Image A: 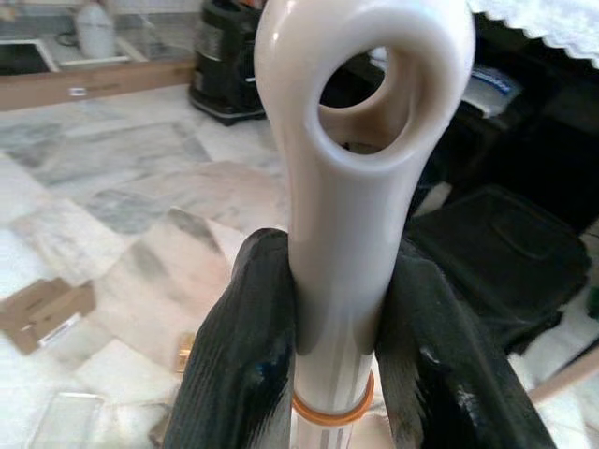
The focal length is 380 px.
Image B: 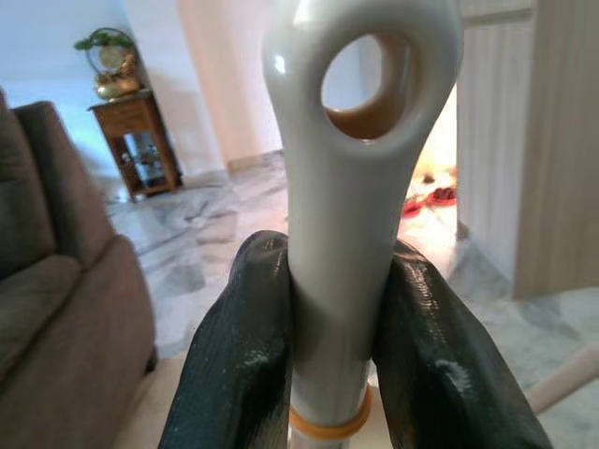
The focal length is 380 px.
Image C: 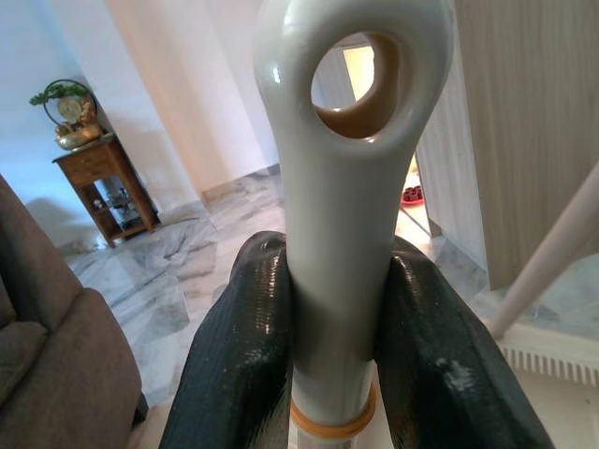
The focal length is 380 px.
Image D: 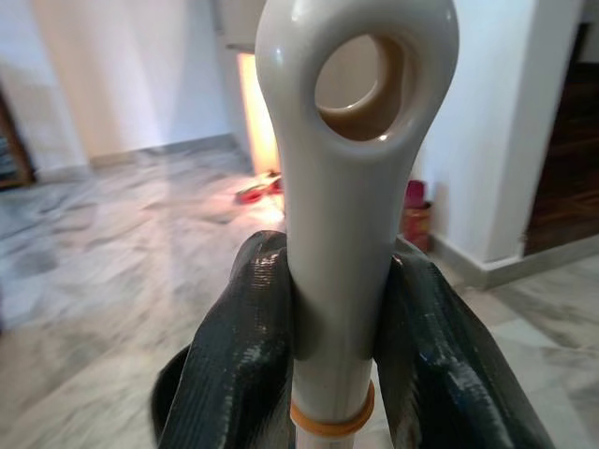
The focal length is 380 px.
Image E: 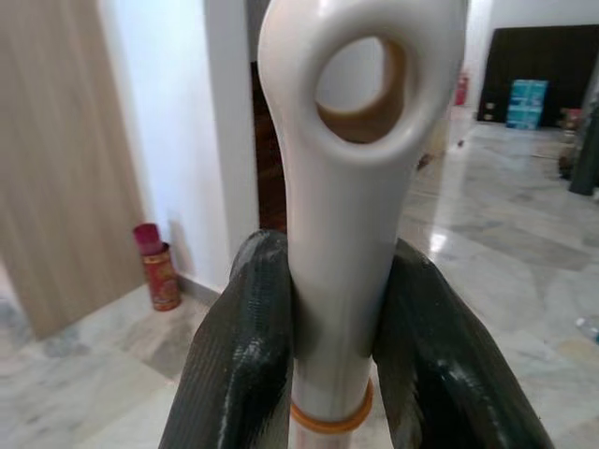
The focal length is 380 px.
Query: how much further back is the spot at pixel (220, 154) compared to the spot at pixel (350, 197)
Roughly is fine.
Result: Close to 0.98 meters.
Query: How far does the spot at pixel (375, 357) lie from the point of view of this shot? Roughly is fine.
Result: About 0.09 meters from the camera.
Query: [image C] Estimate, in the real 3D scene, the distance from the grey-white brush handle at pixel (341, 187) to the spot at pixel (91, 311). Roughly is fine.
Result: Estimated: 1.09 meters.
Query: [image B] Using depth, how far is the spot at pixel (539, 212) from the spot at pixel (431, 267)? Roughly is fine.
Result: ~1.12 meters
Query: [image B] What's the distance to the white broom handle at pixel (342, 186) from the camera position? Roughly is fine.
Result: Looks like 0.06 meters.
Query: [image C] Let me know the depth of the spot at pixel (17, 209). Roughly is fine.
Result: It's 0.87 meters away.
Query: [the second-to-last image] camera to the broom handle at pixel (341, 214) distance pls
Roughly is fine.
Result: 0.06 meters or so.
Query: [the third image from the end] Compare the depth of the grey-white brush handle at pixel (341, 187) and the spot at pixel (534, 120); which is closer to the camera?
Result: It's the grey-white brush handle at pixel (341, 187).
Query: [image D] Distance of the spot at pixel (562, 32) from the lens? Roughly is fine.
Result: The depth is 0.93 meters.
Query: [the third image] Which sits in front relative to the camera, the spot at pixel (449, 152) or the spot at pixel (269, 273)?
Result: The closer one is the spot at pixel (269, 273).
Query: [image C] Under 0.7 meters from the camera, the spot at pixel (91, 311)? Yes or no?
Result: No.
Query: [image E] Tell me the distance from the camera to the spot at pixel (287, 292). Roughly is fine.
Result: Looks like 0.07 meters.
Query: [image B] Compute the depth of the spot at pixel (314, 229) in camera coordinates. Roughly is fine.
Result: I'd say 0.07 meters.
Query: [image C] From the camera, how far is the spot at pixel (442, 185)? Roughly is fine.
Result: I'd say 1.24 meters.
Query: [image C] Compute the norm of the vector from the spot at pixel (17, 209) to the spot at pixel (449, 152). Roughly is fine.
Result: About 1.12 meters.
